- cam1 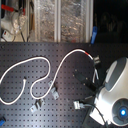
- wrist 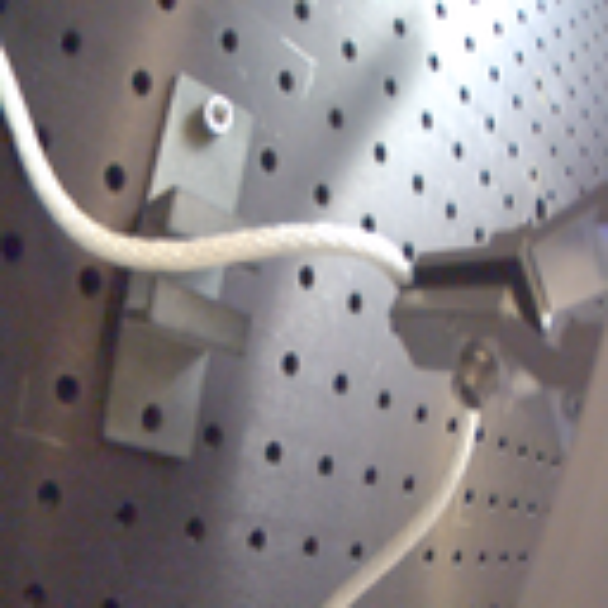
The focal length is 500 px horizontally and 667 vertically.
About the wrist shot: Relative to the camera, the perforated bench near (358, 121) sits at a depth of 19.6cm.
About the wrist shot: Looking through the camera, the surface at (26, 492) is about 12.4cm away.
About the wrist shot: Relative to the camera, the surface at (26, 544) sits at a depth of 12.3cm.
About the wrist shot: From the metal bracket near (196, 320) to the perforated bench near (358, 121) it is 10.4cm.
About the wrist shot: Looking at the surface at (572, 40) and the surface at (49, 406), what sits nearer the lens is the surface at (49, 406).
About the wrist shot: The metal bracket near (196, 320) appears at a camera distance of 12.7cm.
